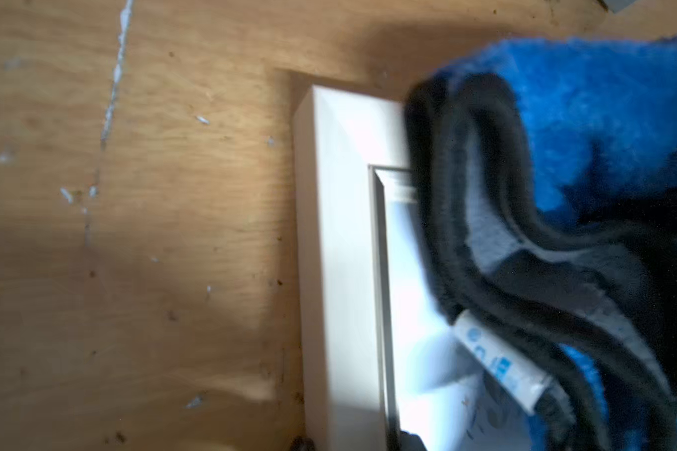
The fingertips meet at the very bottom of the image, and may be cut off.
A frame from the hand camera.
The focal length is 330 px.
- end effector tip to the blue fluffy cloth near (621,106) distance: 11.5 cm.
